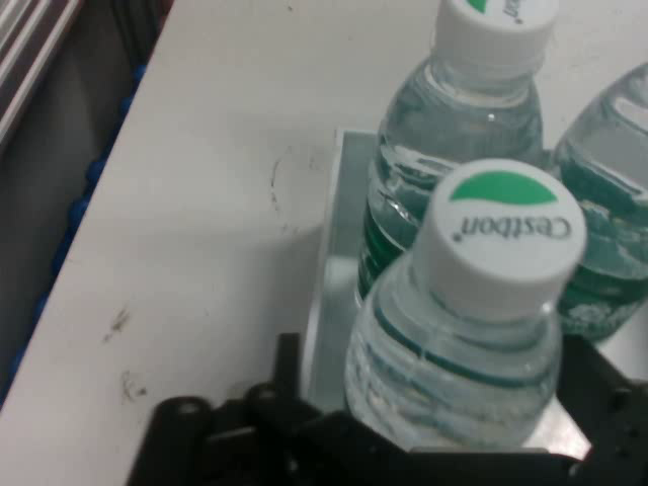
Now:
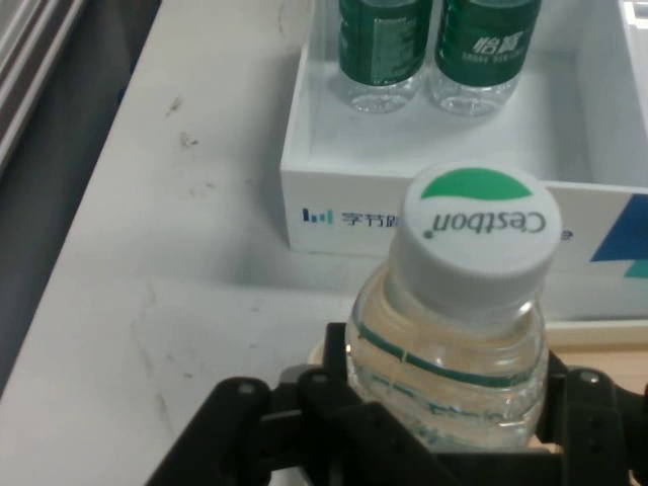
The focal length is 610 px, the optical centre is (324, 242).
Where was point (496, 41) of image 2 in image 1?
[606, 308]
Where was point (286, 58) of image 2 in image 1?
[280, 246]
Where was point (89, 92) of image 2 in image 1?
[37, 189]
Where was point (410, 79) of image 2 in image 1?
hidden
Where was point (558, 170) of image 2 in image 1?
out of view
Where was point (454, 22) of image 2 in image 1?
hidden
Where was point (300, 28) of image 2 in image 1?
[300, 199]
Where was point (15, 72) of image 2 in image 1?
out of view
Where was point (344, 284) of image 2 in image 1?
out of view
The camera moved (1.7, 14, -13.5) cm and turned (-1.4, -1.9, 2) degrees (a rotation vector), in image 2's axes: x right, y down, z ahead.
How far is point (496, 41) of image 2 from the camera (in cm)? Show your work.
Same point in image 1: (606, 308)
Lens distortion: small
With the camera's turn undone = (606, 308) rotated by (1.4, 1.9, -2) degrees = (632, 284)
Disparity in y = 284 - 41 = 243 px
Pixels from centre = 284 - 242 = 42 px
Depth = (focal length * move down - pixels from centre * move ahead) / disparity = (610 * 14 - 42 * (-13.5)) / 243 = (8540 - (-567)) / 243 = 9107 / 243 = 37.5 cm
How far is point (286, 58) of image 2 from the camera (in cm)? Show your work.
Same point in image 1: (280, 246)
Lens distortion: small
With the camera's turn undone = (280, 246) rotated by (1.4, 1.9, -2) degrees = (300, 232)
Disparity in y = 232 - 58 = 174 px
Pixels from centre = 232 - 242 = -10 px
Depth = (focal length * move down - pixels from centre * move ahead) / disparity = (610 * 14 - (-10) * (-13.5)) / 174 = (8540 - 135) / 174 = 8405 / 174 = 48.3 cm
